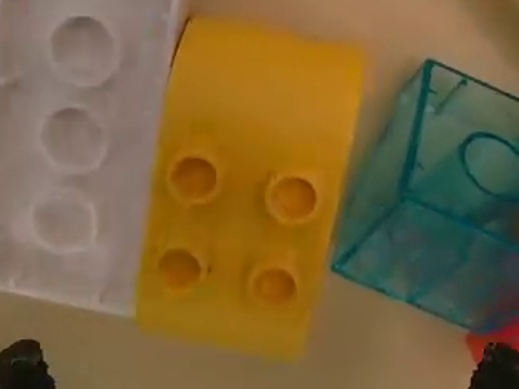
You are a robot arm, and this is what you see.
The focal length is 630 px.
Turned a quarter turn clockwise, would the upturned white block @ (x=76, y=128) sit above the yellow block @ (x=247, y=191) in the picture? Yes
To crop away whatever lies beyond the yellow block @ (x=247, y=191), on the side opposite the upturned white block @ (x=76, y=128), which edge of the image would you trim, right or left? Right
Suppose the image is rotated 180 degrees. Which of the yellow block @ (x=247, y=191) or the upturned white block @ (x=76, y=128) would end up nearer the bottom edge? The upturned white block
